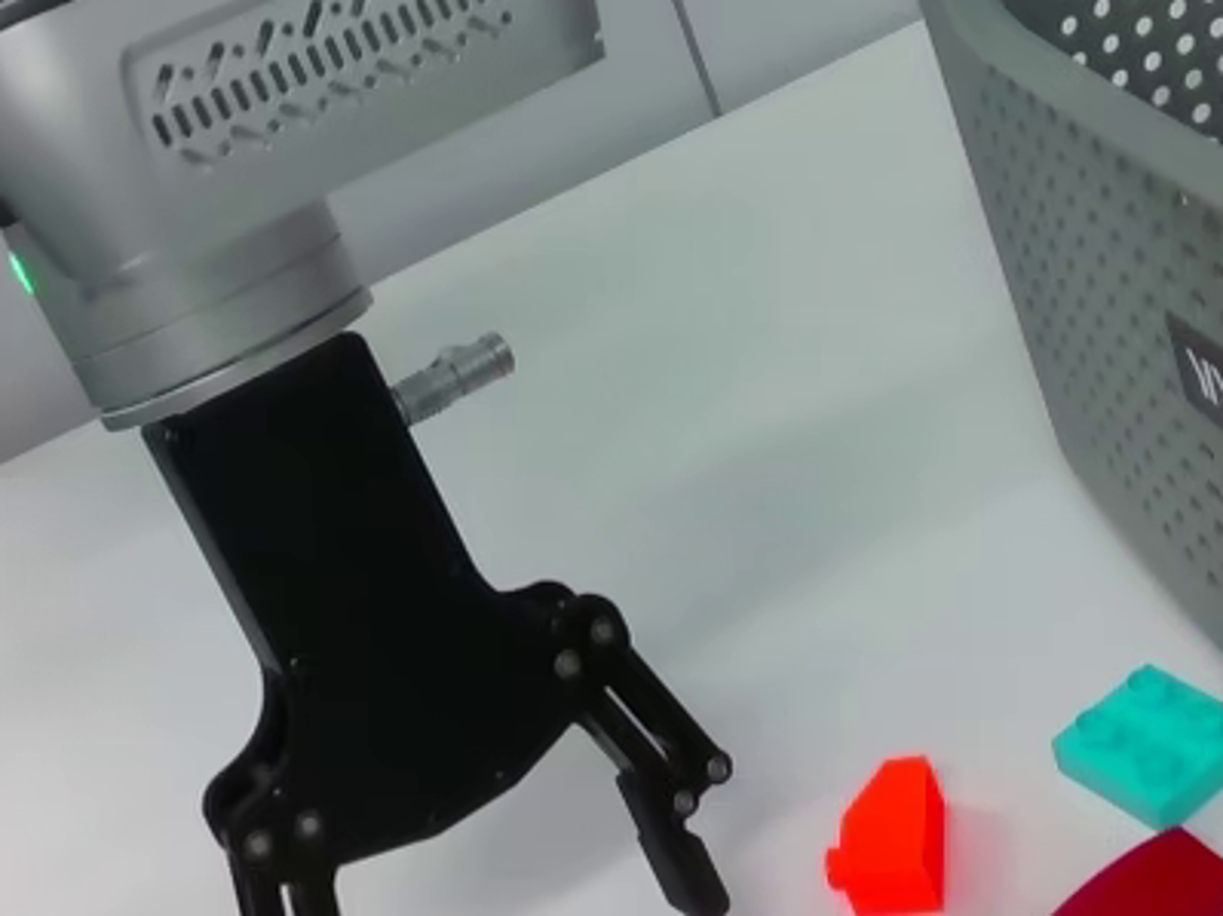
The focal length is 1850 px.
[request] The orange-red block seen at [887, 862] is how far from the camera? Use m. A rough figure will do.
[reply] The depth of the orange-red block seen at [887, 862] is 0.39 meters.
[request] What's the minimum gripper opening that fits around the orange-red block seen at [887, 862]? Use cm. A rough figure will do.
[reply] The orange-red block seen at [887, 862] measures 2 centimeters across.
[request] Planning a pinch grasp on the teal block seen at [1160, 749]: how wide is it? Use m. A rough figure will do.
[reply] The span of the teal block seen at [1160, 749] from edge to edge is 0.03 meters.
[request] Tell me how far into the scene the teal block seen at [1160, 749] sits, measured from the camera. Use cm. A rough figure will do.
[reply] Seen from the camera, the teal block seen at [1160, 749] lies at a depth of 39 centimeters.
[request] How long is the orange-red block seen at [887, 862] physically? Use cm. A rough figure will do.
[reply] Taking its longest dimension, the orange-red block seen at [887, 862] measures about 3 centimeters.
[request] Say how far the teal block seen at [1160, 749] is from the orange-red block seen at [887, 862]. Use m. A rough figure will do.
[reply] The 3D distance between the teal block seen at [1160, 749] and the orange-red block seen at [887, 862] comes to 0.06 meters.
